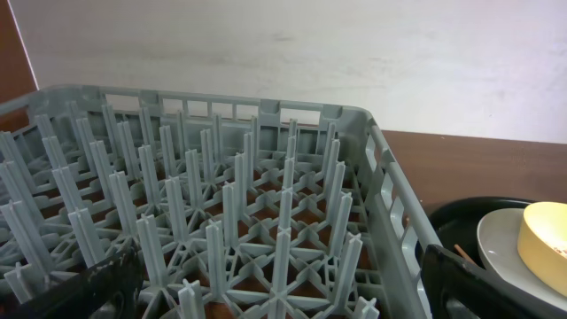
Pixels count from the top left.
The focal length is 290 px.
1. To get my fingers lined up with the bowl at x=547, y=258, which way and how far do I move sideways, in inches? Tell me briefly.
10.1 inches right to line up with the bowl at x=547, y=258.
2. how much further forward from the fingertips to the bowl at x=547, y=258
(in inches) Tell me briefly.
Still 5.4 inches.
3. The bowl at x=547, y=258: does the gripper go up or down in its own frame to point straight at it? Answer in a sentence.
For pointing at the bowl at x=547, y=258, the required vertical shift in the tool frame is down.
